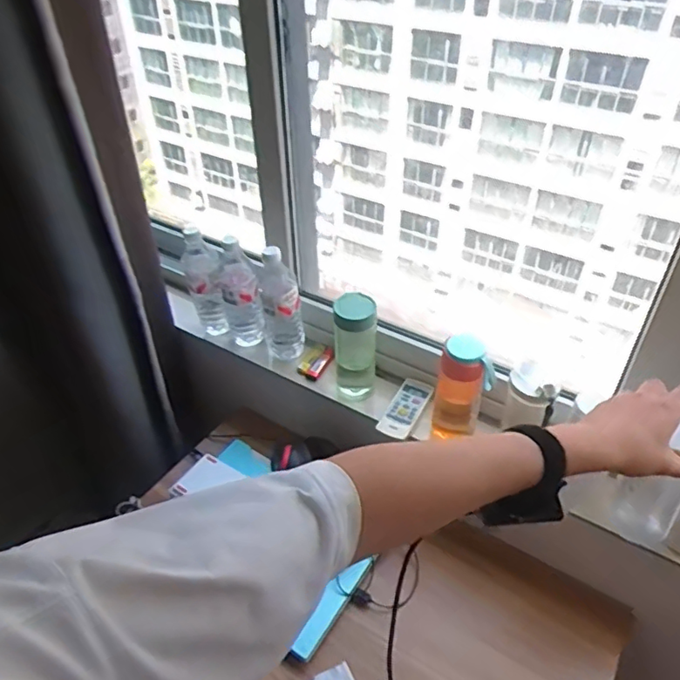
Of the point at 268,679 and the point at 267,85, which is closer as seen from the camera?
the point at 268,679

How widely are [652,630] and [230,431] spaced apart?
94.6 cm

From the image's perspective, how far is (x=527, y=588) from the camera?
3.135 feet

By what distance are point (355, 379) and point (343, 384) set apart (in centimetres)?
2.6

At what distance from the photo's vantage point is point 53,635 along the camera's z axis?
0.235 metres

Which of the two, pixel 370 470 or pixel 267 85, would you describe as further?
pixel 267 85

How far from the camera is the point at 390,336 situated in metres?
1.009

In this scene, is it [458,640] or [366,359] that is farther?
[366,359]

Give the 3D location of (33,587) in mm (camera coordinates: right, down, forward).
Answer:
(-129, 104, 240)

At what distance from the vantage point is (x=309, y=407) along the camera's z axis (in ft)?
3.704

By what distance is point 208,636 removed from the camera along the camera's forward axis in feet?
0.954

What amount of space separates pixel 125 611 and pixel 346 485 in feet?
0.542

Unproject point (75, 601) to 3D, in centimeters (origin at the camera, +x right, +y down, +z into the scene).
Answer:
(-11.5, 11.4, 24.7)

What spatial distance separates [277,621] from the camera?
32.6cm

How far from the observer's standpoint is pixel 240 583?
0.305m

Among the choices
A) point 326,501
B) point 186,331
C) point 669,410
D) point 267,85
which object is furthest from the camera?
point 186,331

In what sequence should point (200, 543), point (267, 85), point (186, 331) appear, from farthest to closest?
point (186, 331) > point (267, 85) > point (200, 543)

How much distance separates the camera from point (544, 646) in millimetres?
882

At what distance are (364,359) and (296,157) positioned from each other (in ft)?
1.251

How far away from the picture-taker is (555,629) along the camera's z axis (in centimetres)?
90.4

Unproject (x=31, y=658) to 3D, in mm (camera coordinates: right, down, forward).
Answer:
(-121, 125, 224)

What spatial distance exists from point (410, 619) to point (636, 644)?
59.9cm

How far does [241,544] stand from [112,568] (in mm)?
72
